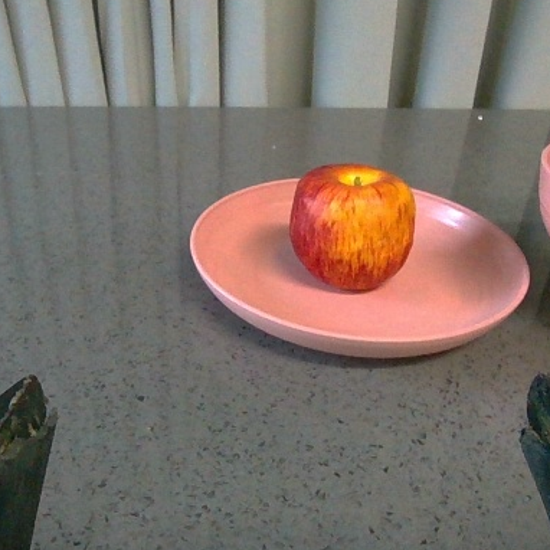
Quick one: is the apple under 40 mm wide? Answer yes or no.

No

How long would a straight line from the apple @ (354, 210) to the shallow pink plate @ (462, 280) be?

90 mm

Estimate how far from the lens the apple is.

301 mm

